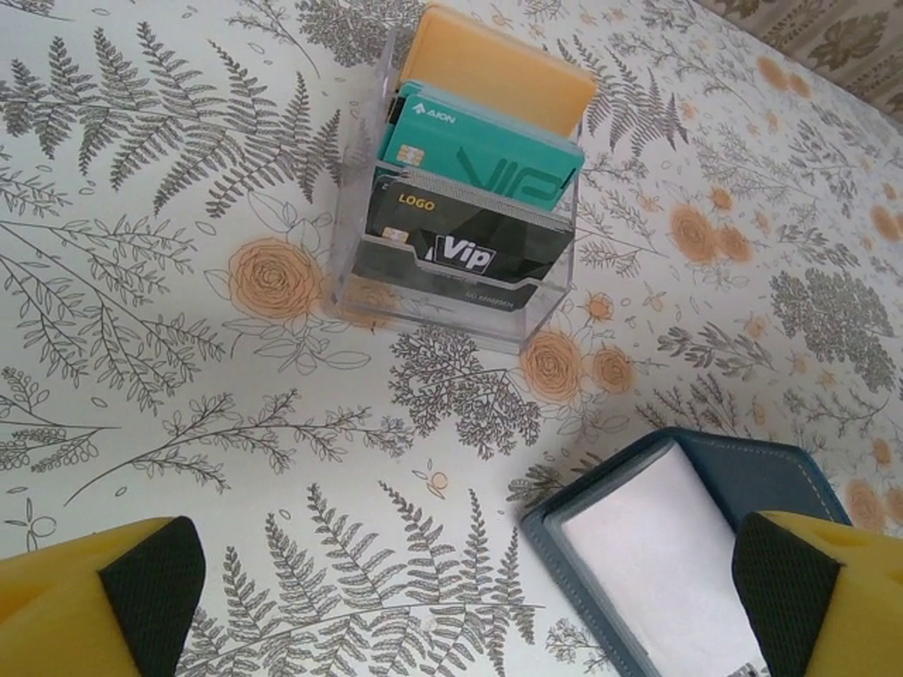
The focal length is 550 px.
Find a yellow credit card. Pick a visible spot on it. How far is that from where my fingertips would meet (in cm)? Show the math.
Where the fingertips would meet: at (466, 540), depth ≈ 9.4 cm
Yellow credit card: at (494, 72), depth ≈ 24.8 cm
Forward = object depth - fingertip depth = 24.8 - 9.4 = 15.4 cm
Right of the fingertips ≈ 1.5 cm
Down from the fingertips ≈ -15.5 cm
Total distance = √(forward² + right² + down²) = √(15.4² + 1.5² + (-15.5)²) = 21.9 cm
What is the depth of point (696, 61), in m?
0.47
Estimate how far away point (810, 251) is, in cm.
44.9
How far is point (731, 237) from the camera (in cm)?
40.7
